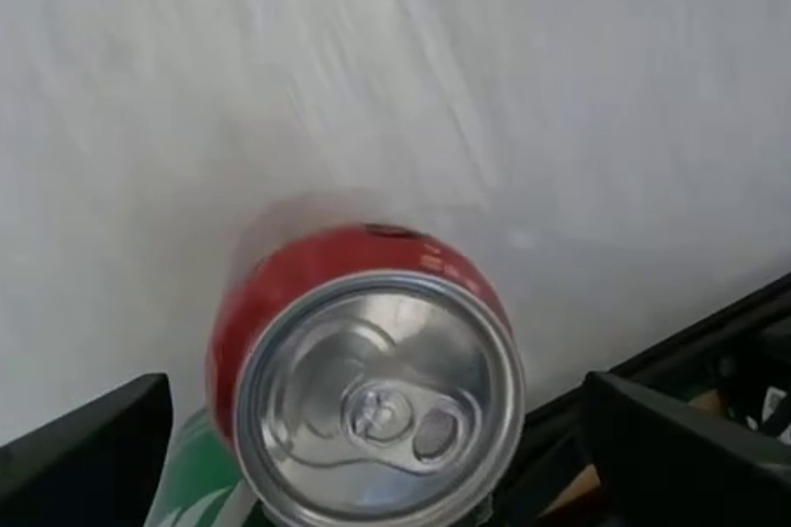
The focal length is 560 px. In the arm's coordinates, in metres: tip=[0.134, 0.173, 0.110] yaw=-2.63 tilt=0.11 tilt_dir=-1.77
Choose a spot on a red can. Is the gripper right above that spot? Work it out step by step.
Red can: pixel (378, 409)
Going straight down, the gripper lands at: (382, 398)
Error right in the picture ≈ -0.003 m
Error up in the picture ≈ 0.001 m
Picture right, in the arm's axes = (cos(yaw), sin(yaw)) = (cos(-2.63), sin(-2.63)) = (-0.872, -0.490)
Picture up, in the arm's axes = (-sin(yaw), cos(yaw)) = (0.490, -0.872)
Move = error right × picture right + error up × picture up = -0.003 × (-0.872, -0.490) + 0.001 × (0.490, -0.872) = (0.003, 0.001) m
New position = tip + move = (0.134, 0.173) + (0.003, 0.001) = (0.137, 0.174) m
Length of the move = √(0.003² + 0.001²) = 0.003 m
Lined up (within 0.02 m)? 0.003 < 0.02, so yes
